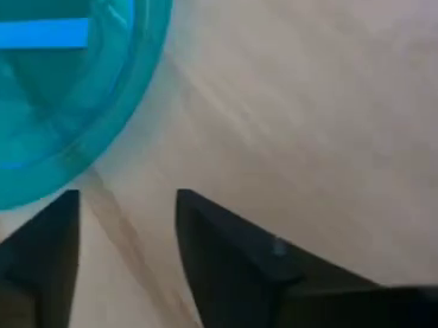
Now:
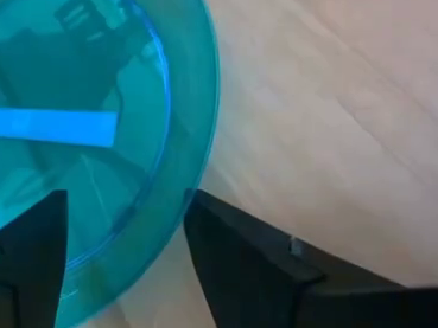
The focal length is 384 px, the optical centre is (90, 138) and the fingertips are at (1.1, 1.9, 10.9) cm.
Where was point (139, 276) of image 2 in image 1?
[109, 144]
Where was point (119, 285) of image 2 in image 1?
[96, 158]
